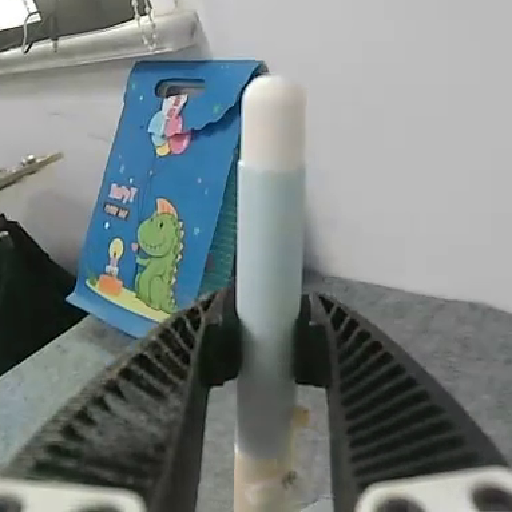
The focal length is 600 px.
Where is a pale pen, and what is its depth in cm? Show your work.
Position in the image: (269, 218)
Edges: (235, 293), (301, 293)
Apparent size = 301 - 235 = 66 px
Physical size ≈ 1.2 cm
Distance from the camera = focal length * physical size / apparent size = 600 * 1.2 / 66 = 10.9 cm
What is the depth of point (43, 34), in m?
0.749
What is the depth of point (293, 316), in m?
0.115
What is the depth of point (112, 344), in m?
0.590
